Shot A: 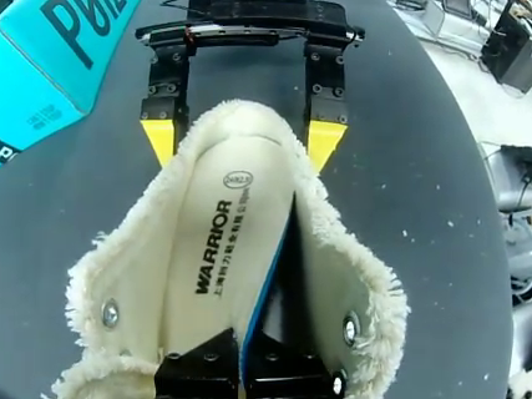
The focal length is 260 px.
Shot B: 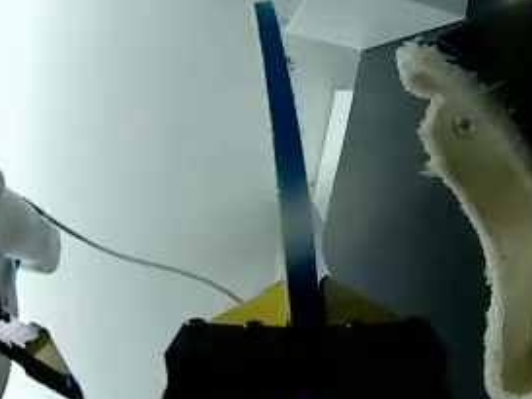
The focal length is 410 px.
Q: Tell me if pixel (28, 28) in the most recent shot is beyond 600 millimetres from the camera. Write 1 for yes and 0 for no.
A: 1
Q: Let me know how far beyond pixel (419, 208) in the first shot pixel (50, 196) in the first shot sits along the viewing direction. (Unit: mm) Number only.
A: 31
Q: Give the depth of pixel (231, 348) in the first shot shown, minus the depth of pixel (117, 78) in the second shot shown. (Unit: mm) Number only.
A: -1392
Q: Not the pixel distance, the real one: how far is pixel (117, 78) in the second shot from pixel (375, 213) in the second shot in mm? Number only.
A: 1295
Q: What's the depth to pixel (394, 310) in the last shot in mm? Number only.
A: 394
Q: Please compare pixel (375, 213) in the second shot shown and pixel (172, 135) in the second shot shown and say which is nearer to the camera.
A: pixel (375, 213) in the second shot shown
